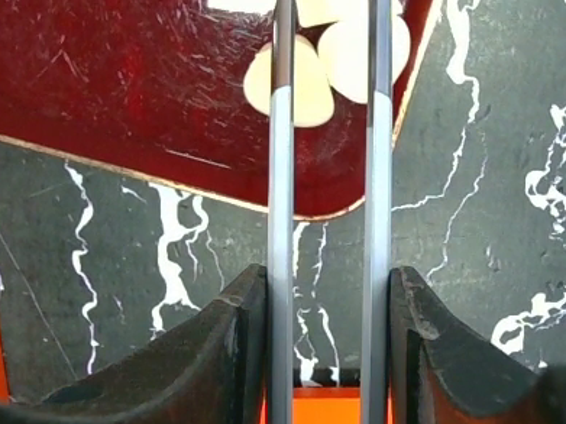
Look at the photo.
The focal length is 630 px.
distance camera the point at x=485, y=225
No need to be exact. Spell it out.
twenty-six centimetres

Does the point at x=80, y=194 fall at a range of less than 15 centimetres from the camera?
no

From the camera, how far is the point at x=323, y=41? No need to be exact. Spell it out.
twenty-two centimetres

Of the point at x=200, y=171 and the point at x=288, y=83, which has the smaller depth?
the point at x=288, y=83

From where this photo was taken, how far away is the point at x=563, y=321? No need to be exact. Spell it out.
twenty-seven centimetres

